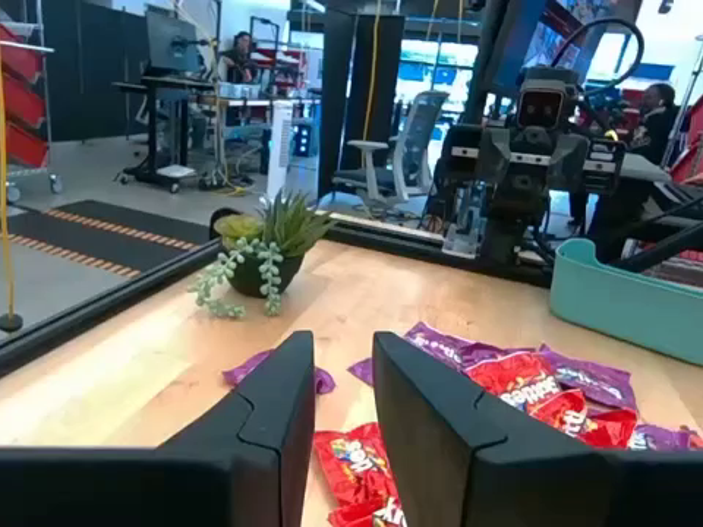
The z-distance from the camera to the surface at [599, 423] is 35.3 centimeters.
Depth-wise, the surface at [106, 103] exceeds the surface at [179, 240] by 124.6 centimeters.
From the lens, the surface at [410, 420] is about 8.2 centimeters away.
Looking through the camera, the surface at [611, 318] is about 56.8 centimeters away.
Between the surface at [670, 494] and the surface at [516, 120], the greater distance from the camera belongs to the surface at [516, 120].
